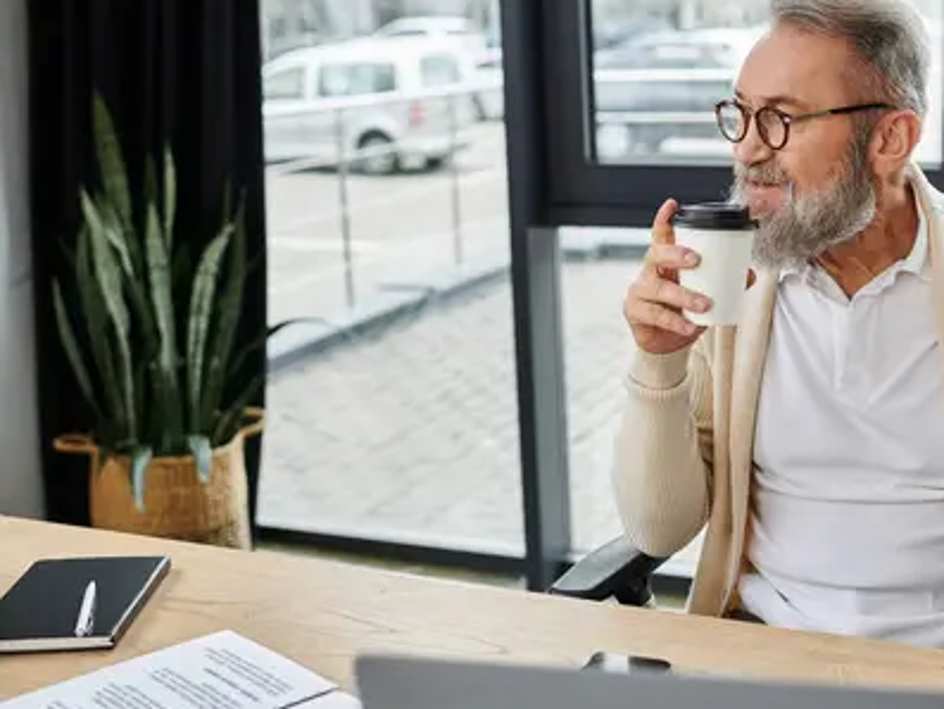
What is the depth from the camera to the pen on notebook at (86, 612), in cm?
171.7
